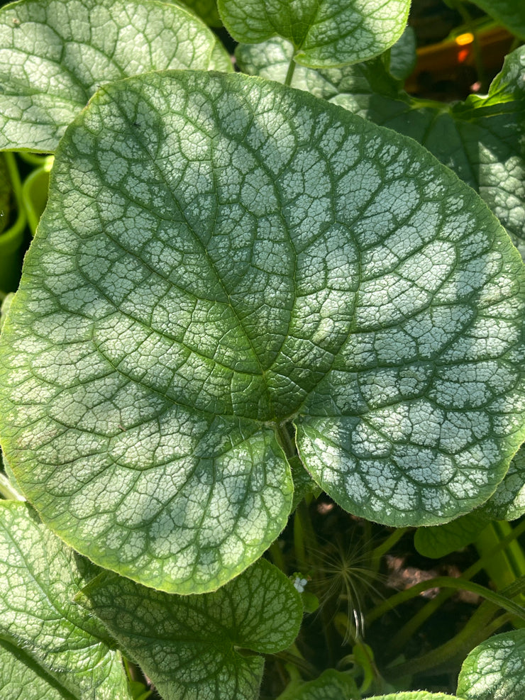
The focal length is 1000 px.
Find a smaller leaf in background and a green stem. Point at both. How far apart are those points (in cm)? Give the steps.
Smaller leaf in background: pixel (450, 535), depth ≈ 29.5 cm
Green stem: pixel (455, 643), depth ≈ 29.9 cm
Offset in the image plane ≈ 3.3 cm
Depth offset = 29.9 - 29.5 = 0.4 cm
Total distance = √(offset in the image plane² + depth offset²) = √(3.3² + 0.4²) = 3.3 cm
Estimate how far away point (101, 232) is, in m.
0.249
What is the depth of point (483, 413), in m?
0.247
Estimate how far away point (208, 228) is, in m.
0.251
